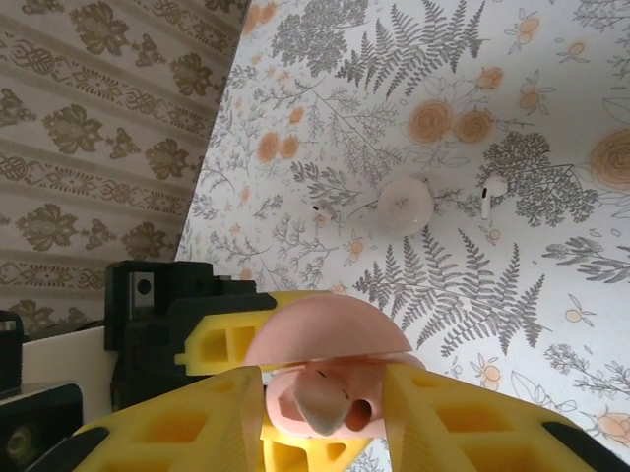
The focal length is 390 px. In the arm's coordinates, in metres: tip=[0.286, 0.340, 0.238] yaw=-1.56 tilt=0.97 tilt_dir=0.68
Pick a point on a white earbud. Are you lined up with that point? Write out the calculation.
White earbud: pixel (495, 186)
Spot straight below the gripper: (353, 377)
Gap right in the image ≈ -0.013 m (as if seen from straight overhead; perspective puts the point's pixel right of the landing spot)
Gap up in the image ≈ 0.116 m
Image right, in the arm's axes = (cos(yaw), sin(yaw)) = (cos(-1.56), sin(-1.56)) = (0.011, -1.000)
Image up, in the arm's axes = (-sin(yaw), cos(yaw)) = (1.000, 0.011)
Move = gap right · image right + gap up · image up = -0.013 · (0.011, -1.000) + 0.116 · (1.000, 0.011) = (0.116, 0.014) m
New position = tip + move = (0.286, 0.340) + (0.116, 0.014) = (0.402, 0.354) m
Distance to move = √(0.116² + 0.014²) = 0.117 m
Lined up (within 0.02 m)? 0.117 ≥ 0.02, so no
